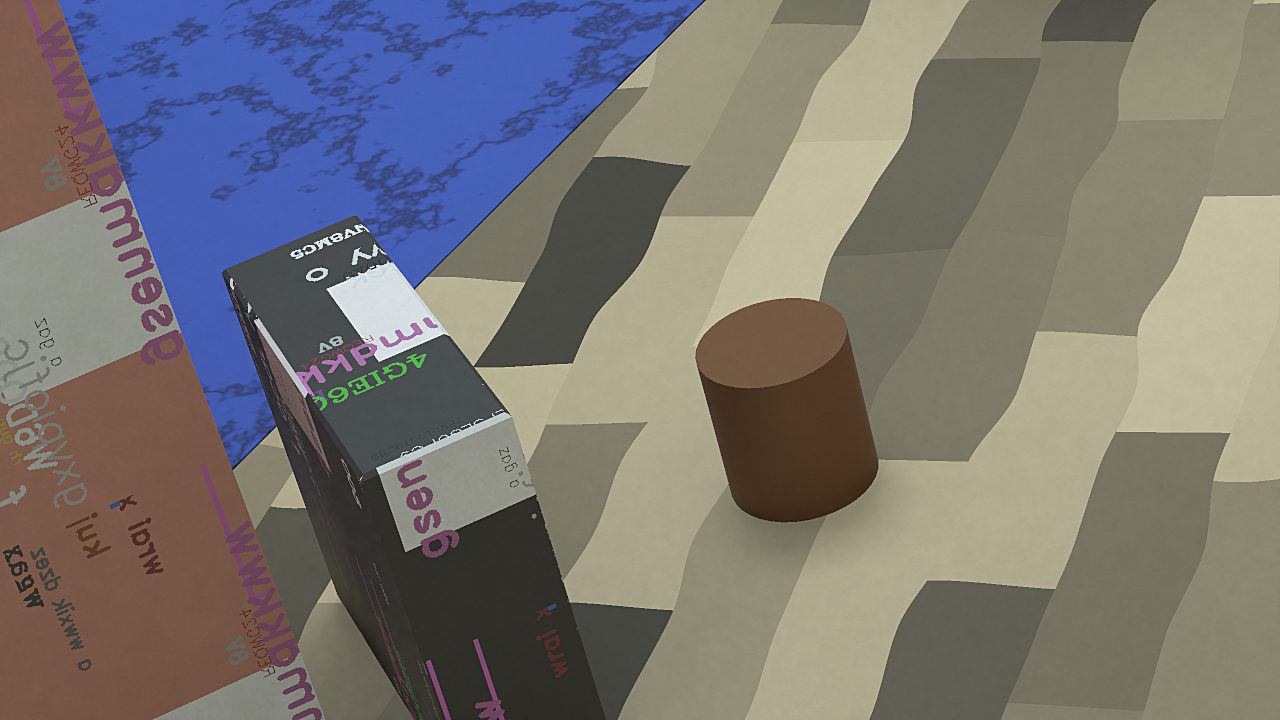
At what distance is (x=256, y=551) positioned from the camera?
51.4cm

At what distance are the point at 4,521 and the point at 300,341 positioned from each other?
0.06 metres

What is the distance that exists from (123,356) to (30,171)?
0.03 meters

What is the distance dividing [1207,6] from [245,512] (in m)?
0.28

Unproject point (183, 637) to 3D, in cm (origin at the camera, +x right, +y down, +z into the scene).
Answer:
(-7.2, 4.4, 51.6)

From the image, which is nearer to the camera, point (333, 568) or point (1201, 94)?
point (333, 568)

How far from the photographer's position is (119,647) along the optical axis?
1.678 ft

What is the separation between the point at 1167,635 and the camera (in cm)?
53.5

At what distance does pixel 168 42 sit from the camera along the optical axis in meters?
0.80

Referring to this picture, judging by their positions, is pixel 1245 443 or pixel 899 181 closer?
pixel 1245 443

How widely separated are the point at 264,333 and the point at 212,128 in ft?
0.76

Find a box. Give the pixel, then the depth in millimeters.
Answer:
[412,484], 499 millimeters

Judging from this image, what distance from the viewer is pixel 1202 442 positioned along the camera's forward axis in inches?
22.65

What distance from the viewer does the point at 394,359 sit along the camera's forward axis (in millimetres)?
520

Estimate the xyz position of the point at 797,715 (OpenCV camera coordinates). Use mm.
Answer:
(26, 59, 540)

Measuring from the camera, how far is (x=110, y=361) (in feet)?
1.60

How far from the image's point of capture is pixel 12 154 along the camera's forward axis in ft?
1.53

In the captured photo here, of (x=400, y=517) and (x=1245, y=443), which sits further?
(x=1245, y=443)
